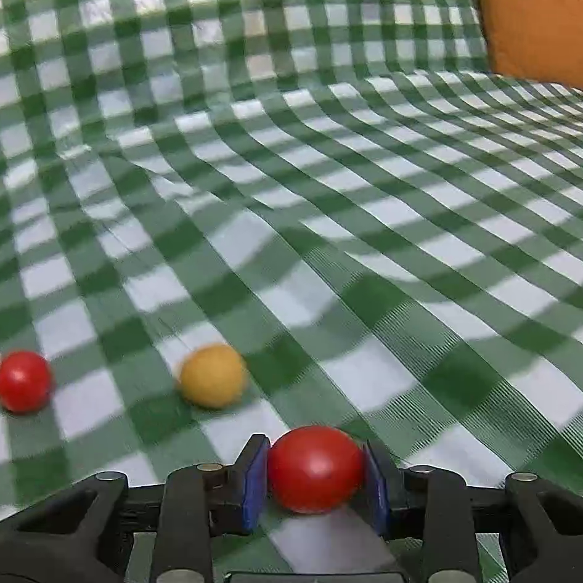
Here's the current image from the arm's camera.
Query: With the camera turning leftward, would whatever is at the centre of the current view leave the shot earlier or later than the orange cushion near (x=543, y=13)?
Result: later
Query: Claim one: the yellow fruit near (x=212, y=383) sits left of the red tomato near (x=315, y=468). Claim two: the yellow fruit near (x=212, y=383) sits right of the red tomato near (x=315, y=468). Which claim is false, the first claim or the second claim?
Result: the second claim
Query: Which way in the image would the yellow fruit near (x=212, y=383) need to slide to cover the red tomato near (x=315, y=468), left or right?
Result: right
